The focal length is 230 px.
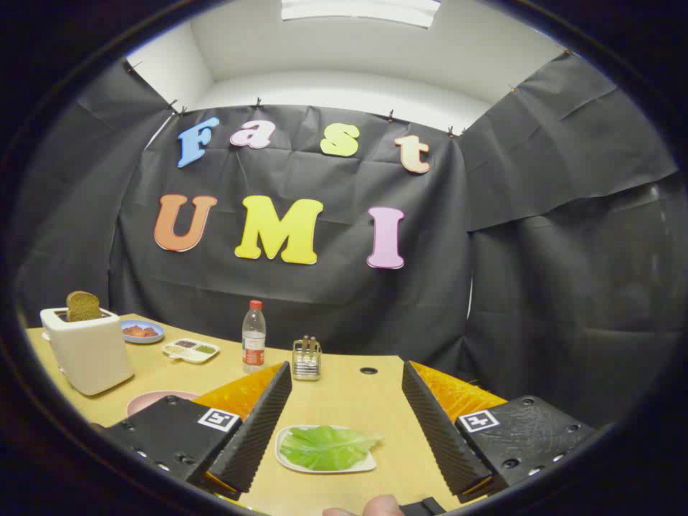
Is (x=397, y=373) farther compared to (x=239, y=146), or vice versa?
(x=239, y=146)

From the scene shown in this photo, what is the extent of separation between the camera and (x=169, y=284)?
826 mm

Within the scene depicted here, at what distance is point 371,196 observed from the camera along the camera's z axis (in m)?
1.053

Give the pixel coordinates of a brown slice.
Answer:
(82,305)

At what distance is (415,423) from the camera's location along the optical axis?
296 mm

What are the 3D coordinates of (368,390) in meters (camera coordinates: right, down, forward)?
(0.052, 0.360, 0.457)

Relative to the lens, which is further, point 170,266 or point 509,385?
point 170,266

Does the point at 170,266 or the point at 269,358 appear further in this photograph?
the point at 170,266

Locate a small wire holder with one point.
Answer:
[307, 358]

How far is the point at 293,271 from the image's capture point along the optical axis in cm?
95.6

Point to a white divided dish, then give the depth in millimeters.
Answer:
(190, 350), 534 millimeters

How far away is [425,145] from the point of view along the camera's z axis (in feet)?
3.646

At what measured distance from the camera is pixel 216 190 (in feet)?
3.098

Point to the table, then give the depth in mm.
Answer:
(350, 394), 438 mm

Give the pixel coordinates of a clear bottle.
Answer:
(254, 337)

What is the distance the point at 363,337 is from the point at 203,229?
0.914 m

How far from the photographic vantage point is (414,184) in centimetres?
106.2

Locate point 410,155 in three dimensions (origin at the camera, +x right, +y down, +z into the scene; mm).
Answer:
(347, -631, 1089)

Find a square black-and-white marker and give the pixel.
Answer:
(218, 418)

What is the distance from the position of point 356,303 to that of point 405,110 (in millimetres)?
1361

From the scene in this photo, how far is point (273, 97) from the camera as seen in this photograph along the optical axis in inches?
41.54

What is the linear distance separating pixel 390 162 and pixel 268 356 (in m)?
1.133

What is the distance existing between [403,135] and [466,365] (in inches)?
55.97
